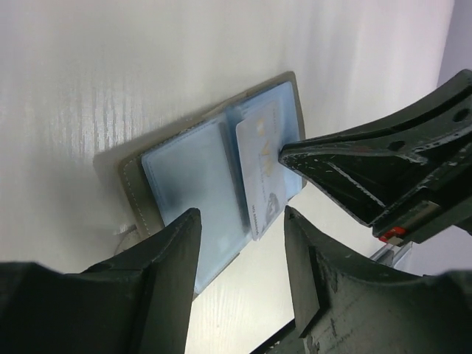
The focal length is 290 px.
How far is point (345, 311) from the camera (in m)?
0.059
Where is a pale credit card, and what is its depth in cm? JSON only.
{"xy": [258, 133], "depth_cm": 19.1}
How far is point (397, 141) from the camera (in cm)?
16.7
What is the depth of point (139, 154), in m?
0.144
